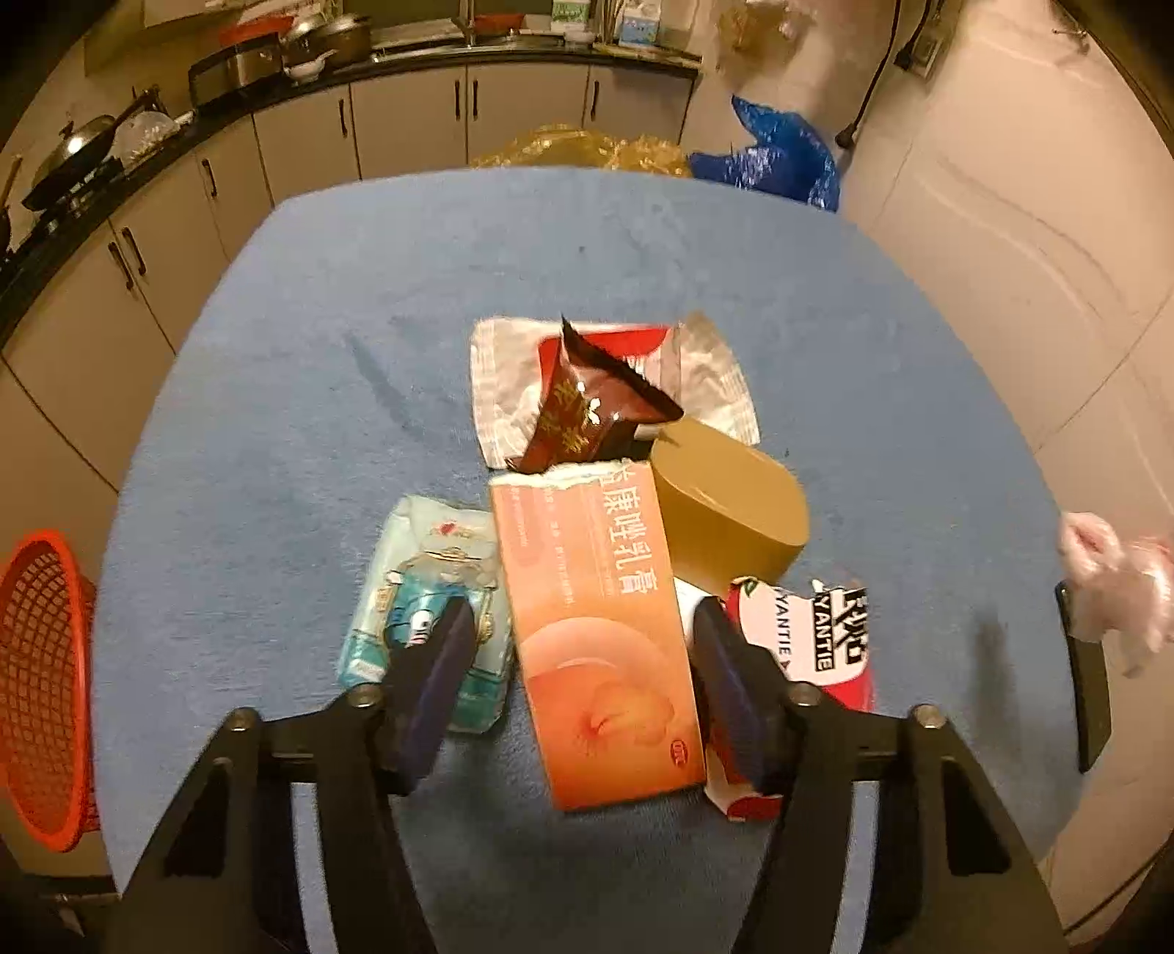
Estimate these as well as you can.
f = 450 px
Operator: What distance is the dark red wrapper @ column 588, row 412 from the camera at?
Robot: Approx. 150 mm
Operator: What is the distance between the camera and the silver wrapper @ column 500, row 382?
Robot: Approx. 197 mm
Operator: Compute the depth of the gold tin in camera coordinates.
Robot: Approx. 135 mm
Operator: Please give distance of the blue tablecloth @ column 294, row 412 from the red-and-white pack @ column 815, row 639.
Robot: Approx. 246 mm
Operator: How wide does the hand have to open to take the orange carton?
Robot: Approx. 45 mm
